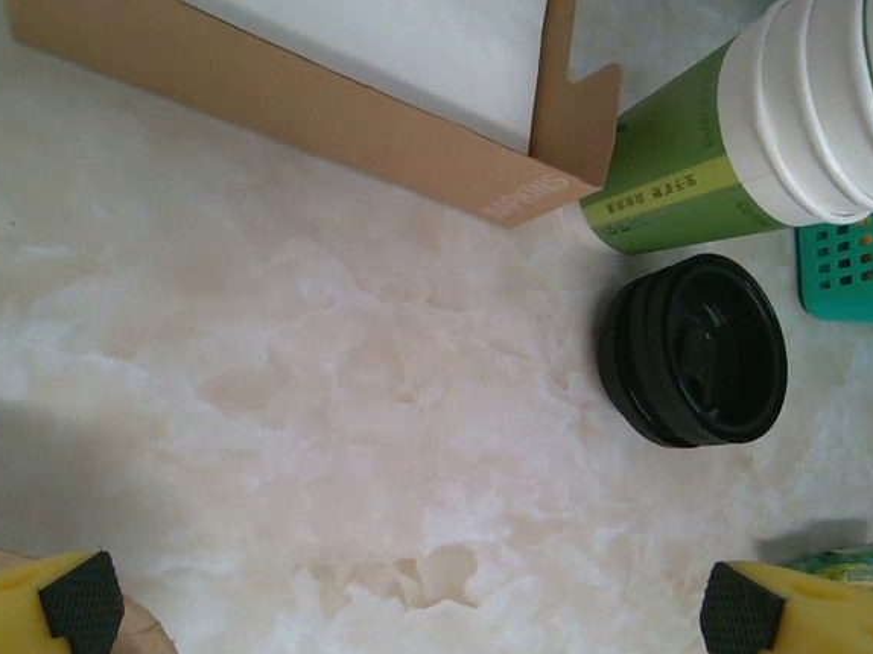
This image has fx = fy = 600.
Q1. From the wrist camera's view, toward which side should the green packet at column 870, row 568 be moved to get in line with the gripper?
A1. left

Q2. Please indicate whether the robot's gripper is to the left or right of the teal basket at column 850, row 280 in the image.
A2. left

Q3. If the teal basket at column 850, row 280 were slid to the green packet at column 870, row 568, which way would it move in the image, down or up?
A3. down

